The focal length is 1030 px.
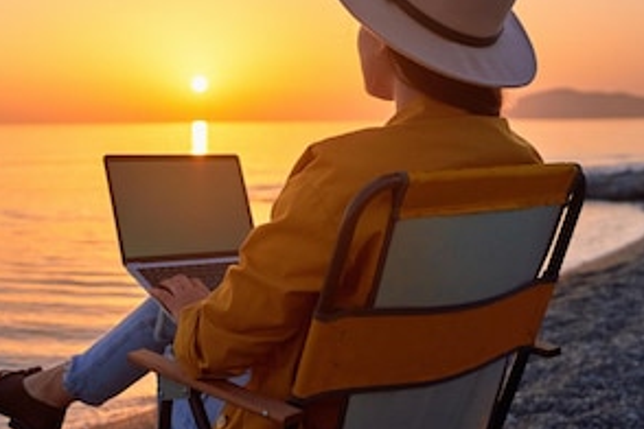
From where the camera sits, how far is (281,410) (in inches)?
87.9

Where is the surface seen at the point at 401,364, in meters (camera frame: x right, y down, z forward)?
(0.18, 0.35, 2.44)

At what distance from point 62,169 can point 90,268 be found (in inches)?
1369

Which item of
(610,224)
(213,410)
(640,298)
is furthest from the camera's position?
(610,224)

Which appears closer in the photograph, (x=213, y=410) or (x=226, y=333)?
(x=226, y=333)

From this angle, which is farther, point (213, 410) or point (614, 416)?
point (614, 416)

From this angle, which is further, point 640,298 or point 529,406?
point 640,298

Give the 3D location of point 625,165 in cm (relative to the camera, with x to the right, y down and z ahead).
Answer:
(1160, -191, 4167)

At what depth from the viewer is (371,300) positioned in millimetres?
2295

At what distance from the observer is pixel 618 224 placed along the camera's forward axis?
22466 mm

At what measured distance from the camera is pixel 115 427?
679cm

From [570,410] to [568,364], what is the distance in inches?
55.6

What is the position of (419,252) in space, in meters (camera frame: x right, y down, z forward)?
(0.21, 0.08, 2.33)

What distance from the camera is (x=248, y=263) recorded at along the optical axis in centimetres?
237

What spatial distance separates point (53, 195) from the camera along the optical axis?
32585 millimetres

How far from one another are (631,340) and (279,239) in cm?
592

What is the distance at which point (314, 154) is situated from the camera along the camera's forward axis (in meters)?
2.42

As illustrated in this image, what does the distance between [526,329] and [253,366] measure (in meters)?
0.76

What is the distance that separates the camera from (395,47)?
2463 millimetres

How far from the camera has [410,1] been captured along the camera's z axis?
8.36 ft

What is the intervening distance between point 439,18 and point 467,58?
4.6 inches

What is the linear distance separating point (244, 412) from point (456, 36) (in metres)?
1.07

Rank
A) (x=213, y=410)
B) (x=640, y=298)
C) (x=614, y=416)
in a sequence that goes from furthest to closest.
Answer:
1. (x=640, y=298)
2. (x=614, y=416)
3. (x=213, y=410)
